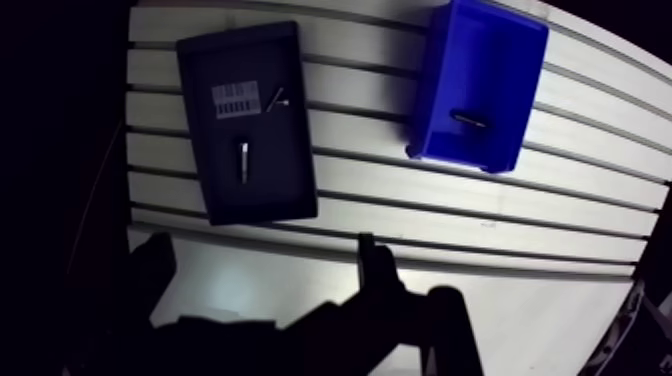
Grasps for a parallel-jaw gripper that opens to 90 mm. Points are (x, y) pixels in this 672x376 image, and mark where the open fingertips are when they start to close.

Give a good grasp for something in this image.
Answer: [[226, 156], [260, 161]]

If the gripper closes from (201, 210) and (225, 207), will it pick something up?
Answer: No

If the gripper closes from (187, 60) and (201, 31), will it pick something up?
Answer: No

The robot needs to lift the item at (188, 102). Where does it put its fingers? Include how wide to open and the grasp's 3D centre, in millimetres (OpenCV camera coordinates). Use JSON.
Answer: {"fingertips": [[177, 126], [215, 123]], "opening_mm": 45, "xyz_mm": [-148, -80, 395]}

